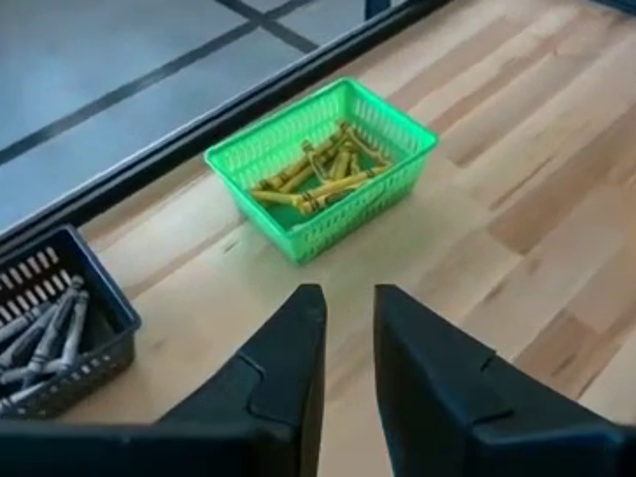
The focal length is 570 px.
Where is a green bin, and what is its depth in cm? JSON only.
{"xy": [260, 149], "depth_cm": 47.2}
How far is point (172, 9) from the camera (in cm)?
243.7
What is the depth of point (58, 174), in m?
1.778
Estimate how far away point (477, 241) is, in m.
0.444
